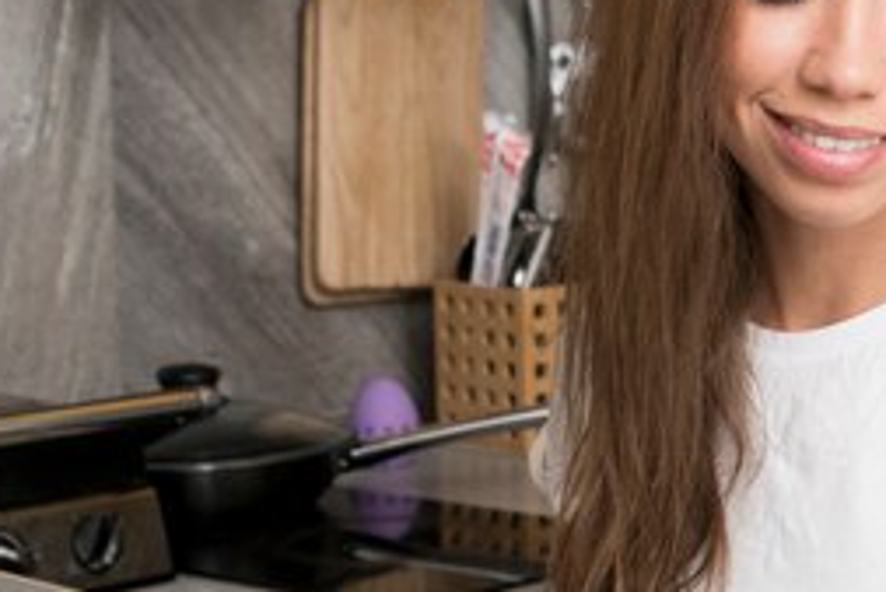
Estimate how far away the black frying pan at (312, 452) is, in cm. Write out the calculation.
Edge pixels: (178, 427), (536, 427)
Physical size ~ 29.5 cm
Size in the image = 536 - 178 = 358 px
Focal length ~ 3110 px
Depth = focal length * physical size / size in the image = 3110 * 29.5 / 358 = 256.3 cm
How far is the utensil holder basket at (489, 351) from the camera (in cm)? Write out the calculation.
Edge pixels: (451, 279), (451, 422)
Physical size ~ 13.7 cm
Size in the image = 422 - 279 = 143 px
Depth = focal length * physical size / size in the image = 3110 * 13.7 / 143 = 298.0 cm
